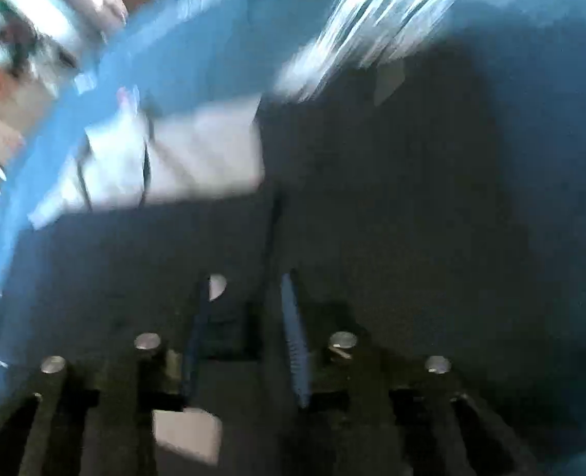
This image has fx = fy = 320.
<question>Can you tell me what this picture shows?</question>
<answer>It's a blurry close-up of dark, garment-like fabric with a pale patch on a bluish surface, with dark gripper parts along the bottom edge.</answer>
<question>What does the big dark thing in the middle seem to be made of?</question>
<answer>It seems to be made of cloth.</answer>
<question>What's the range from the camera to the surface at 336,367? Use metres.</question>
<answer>~0.076 meters</answer>
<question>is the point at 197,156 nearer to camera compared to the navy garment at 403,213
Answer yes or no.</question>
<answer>No</answer>
